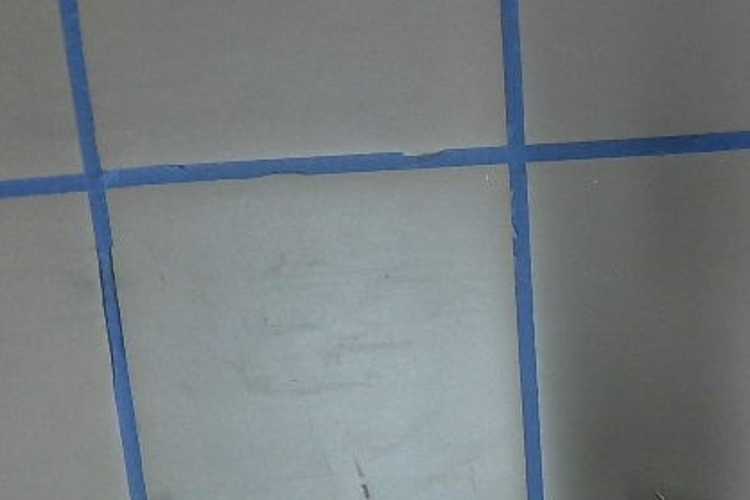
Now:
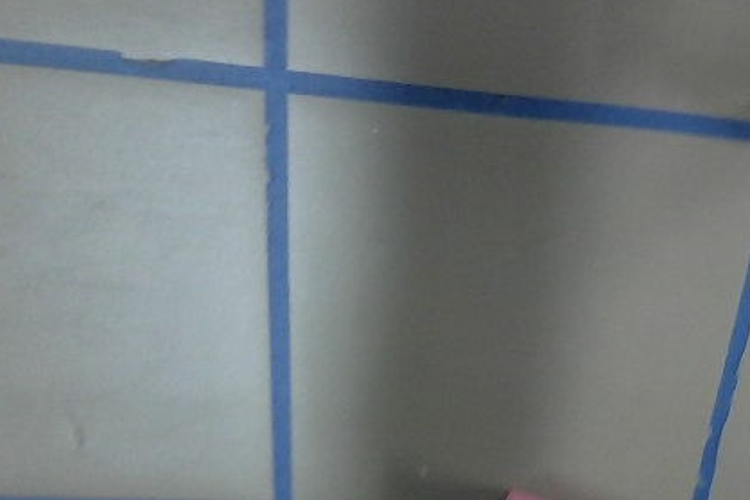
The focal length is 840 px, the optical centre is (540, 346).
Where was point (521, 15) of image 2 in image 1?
[702, 72]
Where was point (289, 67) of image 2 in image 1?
[527, 142]
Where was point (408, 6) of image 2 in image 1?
[613, 81]
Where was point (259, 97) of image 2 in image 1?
[505, 170]
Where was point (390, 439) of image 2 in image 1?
[632, 464]
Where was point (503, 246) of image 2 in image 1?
[711, 267]
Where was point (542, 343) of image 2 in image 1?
out of view
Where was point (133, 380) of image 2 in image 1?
[411, 430]
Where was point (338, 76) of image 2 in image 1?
[563, 144]
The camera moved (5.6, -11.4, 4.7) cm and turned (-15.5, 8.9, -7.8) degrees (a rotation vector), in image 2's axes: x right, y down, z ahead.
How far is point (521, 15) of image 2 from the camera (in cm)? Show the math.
Same point in image 1: (702, 72)
Lens distortion: small
Without the rotation = (702, 72) rotated by (15.5, -8.9, 7.8) degrees = (638, -181)
Shift in y = -181 - 15 = -196 px
Pixels from centre = -181 - 346 = -527 px
Depth = (focal length * move down - pixels from centre * move ahead) / shift = (840 * (-11.4) - (-527) * 4.7) / (-196) = (-9576 - (-2476.9)) / (-196) = -7099.1 / (-196) = 36.2 cm
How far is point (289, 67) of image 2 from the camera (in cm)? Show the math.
Same point in image 1: (527, 142)
Lens distortion: small
Without the rotation = (527, 142) rotated by (15.5, -8.9, 7.8) degrees = (434, -136)
Shift in y = -136 - 67 = -203 px
Pixels from centre = -136 - 346 = -482 px
Depth = (focal length * move down - pixels from centre * move ahead) / shift = (840 * (-11.4) - (-482) * 4.7) / (-203) = (-9576 - (-2265.4)) / (-203) = -7310.6 / (-203) = 36.0 cm
